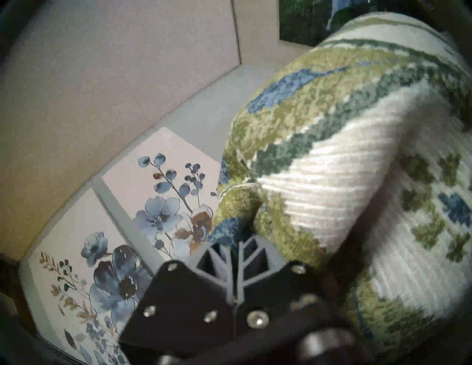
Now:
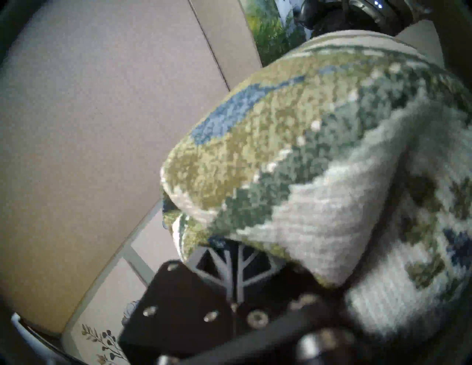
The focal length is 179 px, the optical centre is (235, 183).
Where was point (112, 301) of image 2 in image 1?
[74, 231]
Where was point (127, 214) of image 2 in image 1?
[102, 144]
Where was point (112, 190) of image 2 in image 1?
[91, 116]
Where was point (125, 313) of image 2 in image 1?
[86, 243]
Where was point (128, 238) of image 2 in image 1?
[100, 170]
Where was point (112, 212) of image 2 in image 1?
[88, 139]
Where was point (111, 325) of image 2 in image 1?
[70, 256]
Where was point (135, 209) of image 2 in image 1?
[112, 141]
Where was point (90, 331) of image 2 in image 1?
[48, 259]
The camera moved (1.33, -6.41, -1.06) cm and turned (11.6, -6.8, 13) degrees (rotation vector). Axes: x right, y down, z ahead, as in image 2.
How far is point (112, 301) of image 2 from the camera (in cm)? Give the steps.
Same point in image 1: (74, 231)
Lens distortion: too large to triangulate
Depth ≈ 102.1 cm
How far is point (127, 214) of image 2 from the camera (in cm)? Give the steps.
Same point in image 1: (102, 144)
Lens distortion: too large to triangulate
Depth ≈ 137.8 cm
